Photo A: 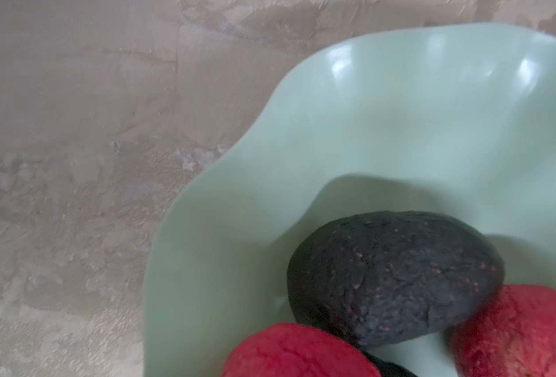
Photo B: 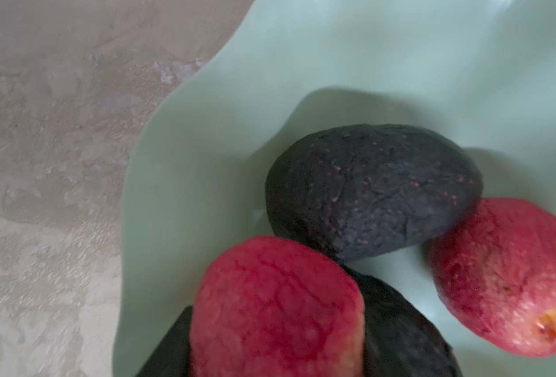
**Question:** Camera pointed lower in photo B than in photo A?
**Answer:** yes

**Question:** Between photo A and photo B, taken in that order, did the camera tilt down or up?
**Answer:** down

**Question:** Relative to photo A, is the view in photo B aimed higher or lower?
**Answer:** lower

